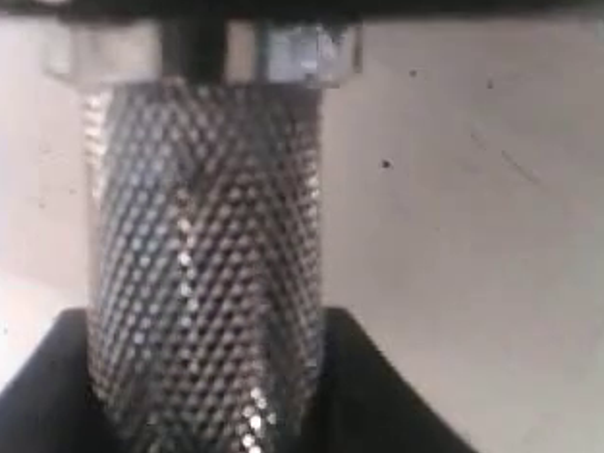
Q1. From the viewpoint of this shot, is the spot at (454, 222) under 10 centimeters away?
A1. No

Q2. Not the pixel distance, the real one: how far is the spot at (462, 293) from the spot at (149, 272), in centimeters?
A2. It's about 8 centimeters.

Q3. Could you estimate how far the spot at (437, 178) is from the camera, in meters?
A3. Roughly 0.16 meters from the viewpoint.

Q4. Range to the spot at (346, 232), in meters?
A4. Approximately 0.16 meters.

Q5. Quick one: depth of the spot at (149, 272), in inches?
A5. Roughly 3 inches.

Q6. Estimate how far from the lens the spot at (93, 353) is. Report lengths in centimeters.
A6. It's about 9 centimeters away.

